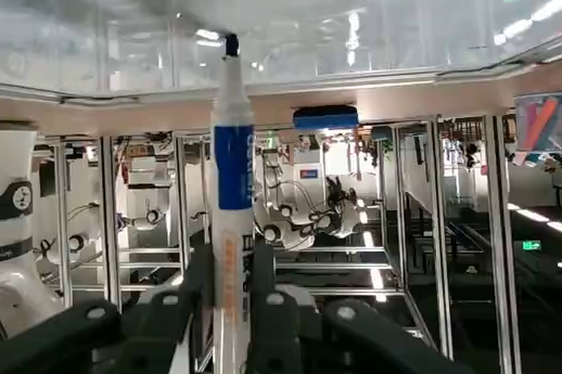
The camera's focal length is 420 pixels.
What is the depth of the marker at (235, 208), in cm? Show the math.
Actual size ≈ 1.3 cm
Edge pixels: (213, 208), (252, 208)
Size in pixels = 252 − 213 = 39 px
Distance = focal length × actual size / size in pixels = 420 × 1.3 / 39 = 14.0 cm
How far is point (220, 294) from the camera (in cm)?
13.9
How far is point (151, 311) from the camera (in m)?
0.104
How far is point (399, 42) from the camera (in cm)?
17.7
